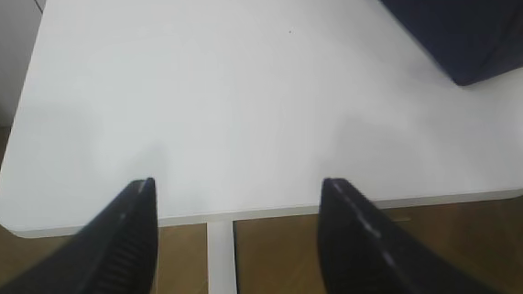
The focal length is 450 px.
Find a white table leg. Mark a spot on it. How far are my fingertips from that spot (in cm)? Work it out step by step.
Where the fingertips would meet: at (240, 225), depth ≈ 12.0 cm
White table leg: at (222, 273), depth ≈ 84.2 cm
Forward = object depth - fingertip depth = 84.2 - 12.0 = 72.2 cm
Right of the fingertips ≈ -1.7 cm
Down from the fingertips ≈ 30.1 cm
Straight-line distance = sqrt(forward^2 + right^2 + down^2) = sqrt(72.2^2 + (-1.7)^2 + 30.1^2) = 78.2 cm
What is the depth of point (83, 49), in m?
0.46
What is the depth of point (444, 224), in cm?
96.2
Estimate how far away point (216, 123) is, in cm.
39.9
